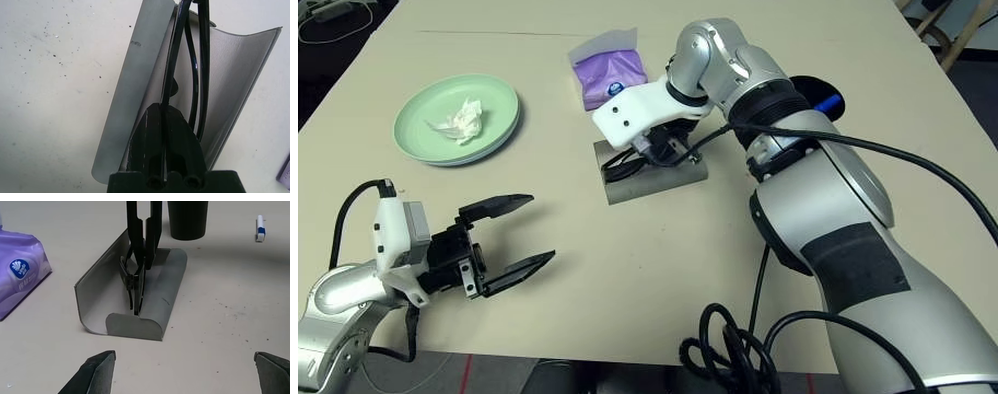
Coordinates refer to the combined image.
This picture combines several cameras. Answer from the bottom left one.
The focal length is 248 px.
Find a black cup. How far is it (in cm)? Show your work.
Location: (187, 214)
Endpoints: (169, 215), (206, 215)
Span in pixels = 206 - 169 = 37 px
Real span ≈ 5.8 cm
Distance from the camera = focal length * real span / span in pixels = 248 * 5.8 / 37 = 38.9 cm
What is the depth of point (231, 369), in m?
0.197
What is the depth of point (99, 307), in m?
0.261
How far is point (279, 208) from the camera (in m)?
0.493
